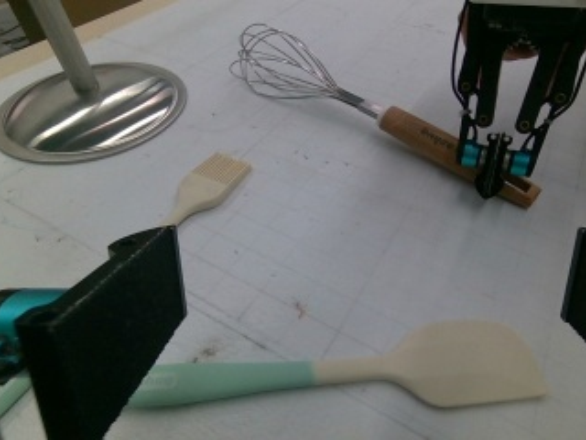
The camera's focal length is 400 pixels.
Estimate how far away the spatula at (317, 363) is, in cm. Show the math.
Real span ≈ 16.9 cm
Edges: (178, 363), (535, 363)
Span in pixels = 535 - 178 = 357 px
Depth = focal length · real span / span in pixels = 400 · 16.9 / 357 = 18.9 cm
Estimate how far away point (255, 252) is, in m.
0.232
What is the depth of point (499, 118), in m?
0.333
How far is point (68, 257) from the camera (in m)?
0.226
